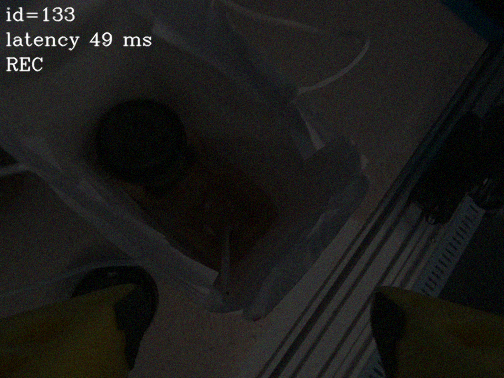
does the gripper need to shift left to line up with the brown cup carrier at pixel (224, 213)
Yes
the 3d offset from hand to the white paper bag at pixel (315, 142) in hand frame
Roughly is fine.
Right 0.04 meters, up 0.01 meters, forward 0.12 meters
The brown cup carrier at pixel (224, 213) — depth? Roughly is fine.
0.42 meters
